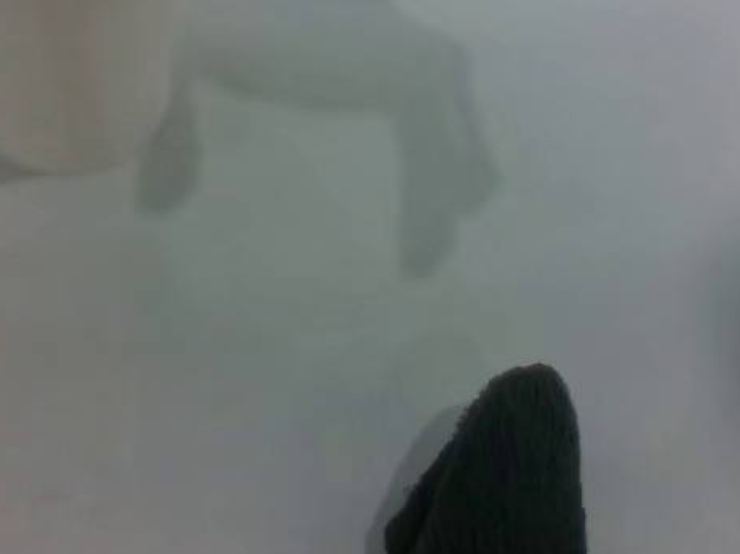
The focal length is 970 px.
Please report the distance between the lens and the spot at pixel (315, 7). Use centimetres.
27.2cm.
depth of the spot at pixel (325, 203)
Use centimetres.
24.4cm.
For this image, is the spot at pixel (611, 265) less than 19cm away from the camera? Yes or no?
No.
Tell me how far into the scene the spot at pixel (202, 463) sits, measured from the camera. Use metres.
0.211m.
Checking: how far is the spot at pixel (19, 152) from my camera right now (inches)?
9.0in.
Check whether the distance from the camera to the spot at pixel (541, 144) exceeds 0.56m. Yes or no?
No.
